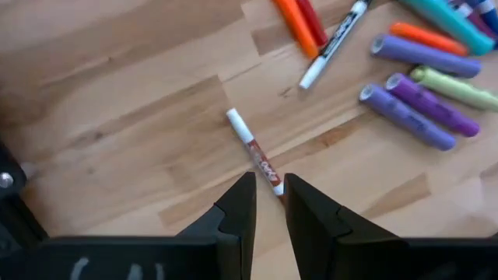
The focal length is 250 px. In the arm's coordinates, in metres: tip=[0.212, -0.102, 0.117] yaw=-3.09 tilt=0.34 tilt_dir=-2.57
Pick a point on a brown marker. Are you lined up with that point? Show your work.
Brown marker: at (255, 152)
Where the gripper would land: (223, 141)
Error right in the image: about 0.027 m
Error up in the image: about -0.010 m
Image right, in the arm's axes = (cos(yaw), sin(yaw)) = (cos(-3.09), sin(-3.09)) = (-0.999, -0.052)
Image up, in the arm's axes = (-sin(yaw), cos(yaw)) = (0.052, -0.999)
Move = error right * image right + error up * image up = 0.027 * (-0.999, -0.052) + (-0.010) * (0.052, -0.999) = (-0.027, 0.009) m
Target = tip + move = (0.212, -0.102) + (-0.027, 0.009) = (0.185, -0.093) m
Length of the move = sqrt((-0.027)^2 + 0.009^2) = 0.028 m
Lined up (within 0.02 m)? 0.028 >= 0.02, so no
